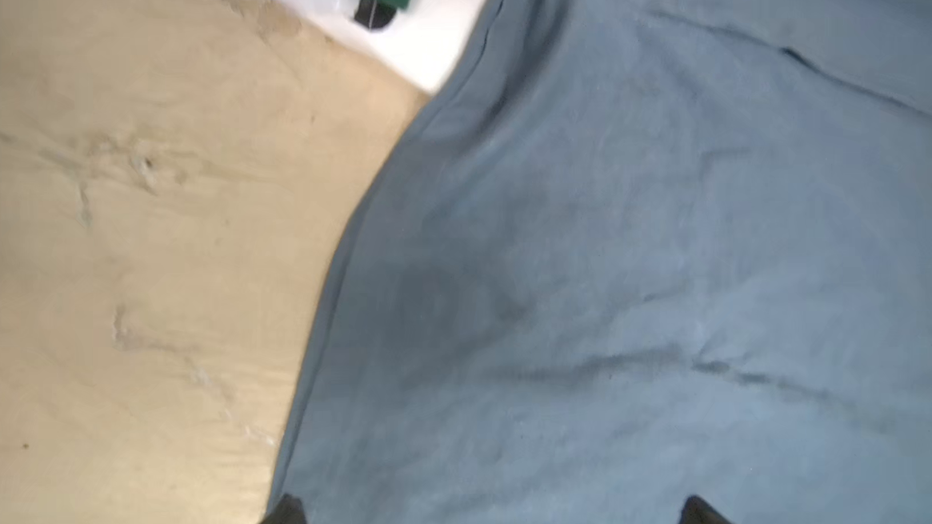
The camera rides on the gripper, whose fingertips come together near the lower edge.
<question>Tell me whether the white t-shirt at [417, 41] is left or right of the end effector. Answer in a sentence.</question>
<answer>The lateral correction needed for the white t-shirt at [417, 41] is to the left.</answer>
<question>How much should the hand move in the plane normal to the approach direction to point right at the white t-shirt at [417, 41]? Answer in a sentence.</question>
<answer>The sideways and vertical offset from the gripper's axis to the white t-shirt at [417, 41] is 31 millimeters to the left and 105 millimeters up.</answer>
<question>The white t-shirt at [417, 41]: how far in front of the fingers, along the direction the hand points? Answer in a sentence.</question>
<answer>Counting only the direction the gripper points, the white t-shirt at [417, 41] is ahead of the jaw tips by 135 millimeters.</answer>
